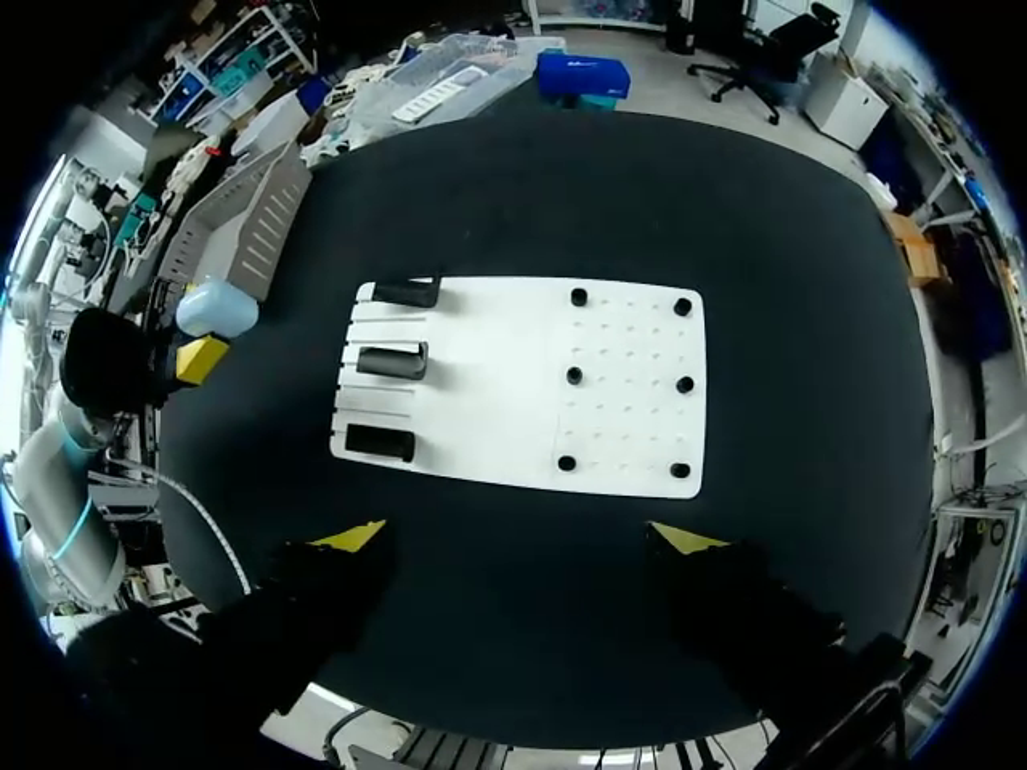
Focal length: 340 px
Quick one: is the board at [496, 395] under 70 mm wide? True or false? false
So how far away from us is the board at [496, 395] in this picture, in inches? 10 in
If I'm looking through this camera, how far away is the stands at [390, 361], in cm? 23 cm
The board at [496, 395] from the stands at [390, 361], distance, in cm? 8 cm
